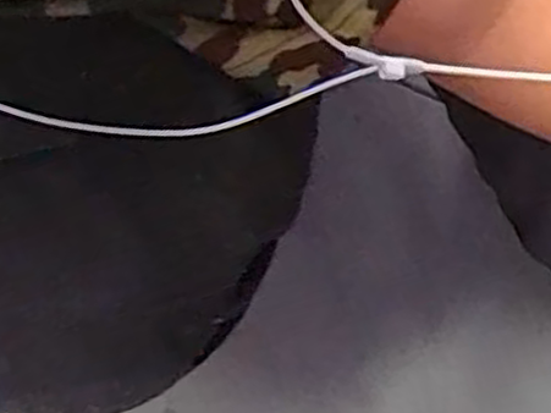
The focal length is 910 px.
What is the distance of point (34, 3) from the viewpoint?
0.843 ft

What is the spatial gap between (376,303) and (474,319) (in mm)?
66

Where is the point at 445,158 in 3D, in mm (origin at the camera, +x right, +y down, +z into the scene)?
(120, -36, 677)

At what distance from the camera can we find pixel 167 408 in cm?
59.2

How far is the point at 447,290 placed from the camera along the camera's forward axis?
25.21 inches

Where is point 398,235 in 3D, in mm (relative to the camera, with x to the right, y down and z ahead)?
(84, 19, 649)

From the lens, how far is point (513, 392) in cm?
61.9

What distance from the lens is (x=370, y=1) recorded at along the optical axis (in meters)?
0.29

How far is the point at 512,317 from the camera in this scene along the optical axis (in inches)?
25.14

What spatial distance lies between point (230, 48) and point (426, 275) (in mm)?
388

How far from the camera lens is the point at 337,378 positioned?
0.60 meters

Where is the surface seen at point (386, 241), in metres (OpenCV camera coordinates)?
(0.075, 0.023, 0.645)

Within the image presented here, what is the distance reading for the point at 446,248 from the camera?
0.65 meters

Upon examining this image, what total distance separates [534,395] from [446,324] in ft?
0.22

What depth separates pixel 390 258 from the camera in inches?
25.25
